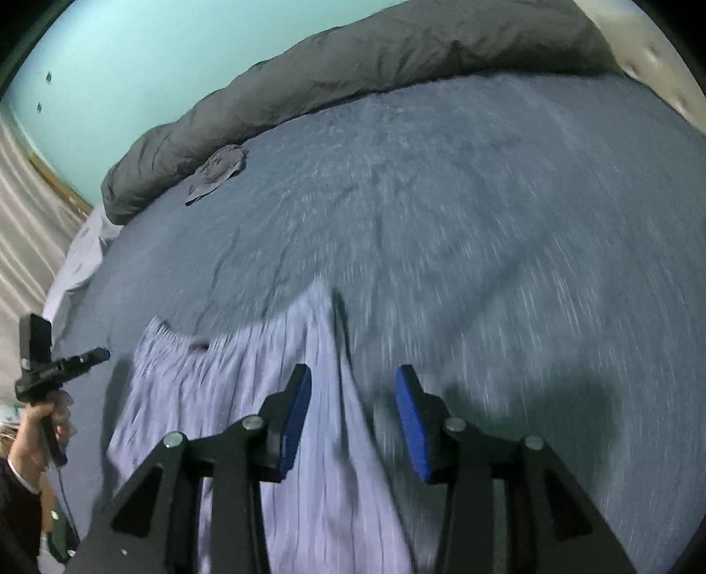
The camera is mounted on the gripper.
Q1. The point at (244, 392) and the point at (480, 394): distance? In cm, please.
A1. 17.9 centimetres

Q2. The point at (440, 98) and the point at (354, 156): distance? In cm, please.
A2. 22.2 centimetres

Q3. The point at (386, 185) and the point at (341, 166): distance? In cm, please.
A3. 9.9 centimetres

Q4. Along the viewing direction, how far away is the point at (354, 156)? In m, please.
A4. 0.348 metres

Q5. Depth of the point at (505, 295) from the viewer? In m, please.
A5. 0.174 metres

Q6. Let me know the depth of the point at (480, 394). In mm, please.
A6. 150 millimetres

